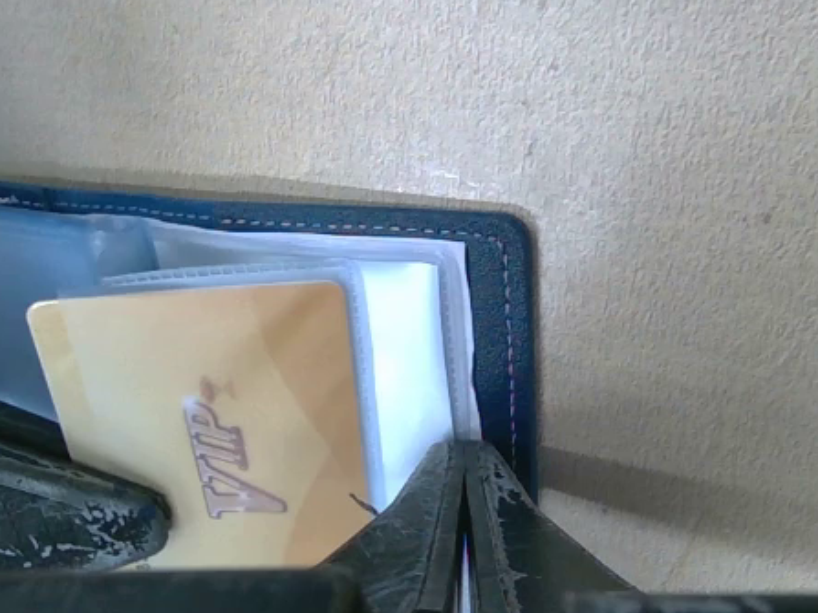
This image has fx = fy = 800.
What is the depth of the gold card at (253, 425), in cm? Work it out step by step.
True size ≈ 5.5 cm
Endpoints: (66, 442), (360, 416)
Size in the image = √((360 - 66)² + (442 - 416)²) = 295 px
Depth = focal length · true size / size in the image = 800 · 5.5 / 295 = 14.9 cm
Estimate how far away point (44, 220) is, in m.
0.16
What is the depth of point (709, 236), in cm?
11.8
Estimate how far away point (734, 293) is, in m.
0.12
